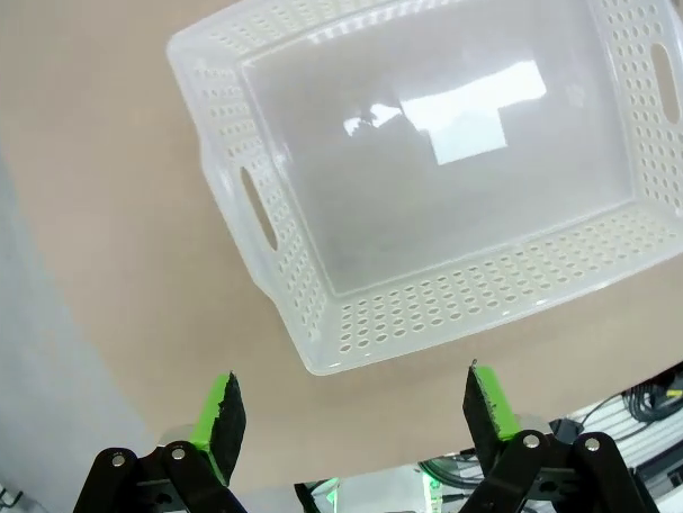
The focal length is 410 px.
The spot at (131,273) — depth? 31.3 centimetres
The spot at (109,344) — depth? 34.2 centimetres
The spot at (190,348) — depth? 33.3 centimetres
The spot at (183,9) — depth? 23.4 centimetres
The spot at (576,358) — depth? 31.5 centimetres
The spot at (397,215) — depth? 28.1 centimetres
